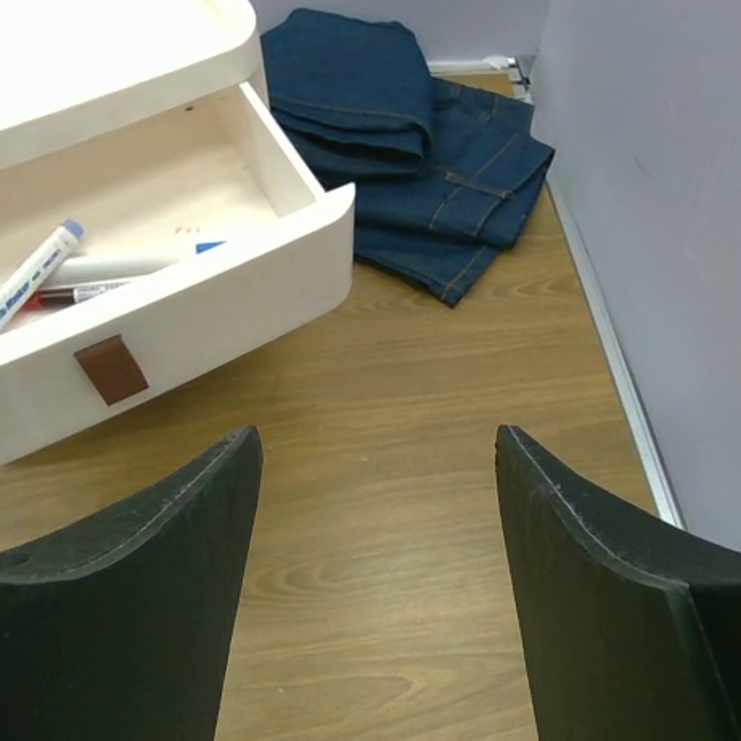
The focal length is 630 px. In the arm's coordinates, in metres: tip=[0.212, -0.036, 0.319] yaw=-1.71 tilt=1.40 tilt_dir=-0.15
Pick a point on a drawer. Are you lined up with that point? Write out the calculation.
Drawer: pixel (201, 171)
Spot straight below the gripper: (370, 625)
Offset right in the picture ≈ -0.106 m
Offset up in the picture ≈ 0.233 m
Picture right, in the arm's axes = (cos(yaw), sin(yaw)) = (cos(-1.71), sin(-1.71)) = (-0.139, -0.990)
Picture up, in the arm's axes = (-sin(yaw), cos(yaw)) = (0.990, -0.139)
Move = offset right * picture right + offset up * picture up = -0.106 * (-0.139, -0.990) + 0.233 * (0.990, -0.139) = (0.245, 0.073) m
Target = tip + move = (0.212, -0.036) + (0.245, 0.073) = (0.457, 0.037) m
Distance to move = sqrt(0.245^2 + 0.073^2) = 0.256 m
Lined up (within 0.02 m)? 0.256 >= 0.02, so no
